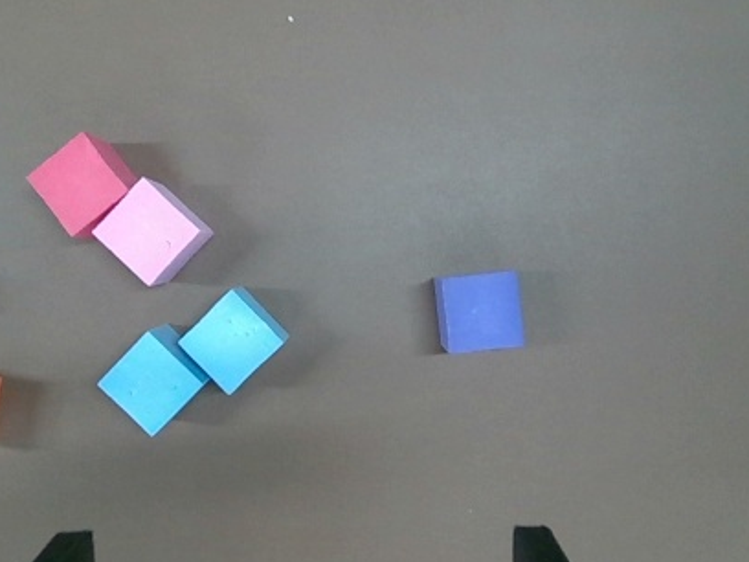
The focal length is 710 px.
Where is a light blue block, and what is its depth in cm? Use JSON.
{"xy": [153, 381], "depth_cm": 55.8}
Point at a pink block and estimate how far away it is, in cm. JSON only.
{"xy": [153, 232], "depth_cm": 55.4}
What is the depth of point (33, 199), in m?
0.61
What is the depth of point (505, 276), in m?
0.55
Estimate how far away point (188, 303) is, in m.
0.62
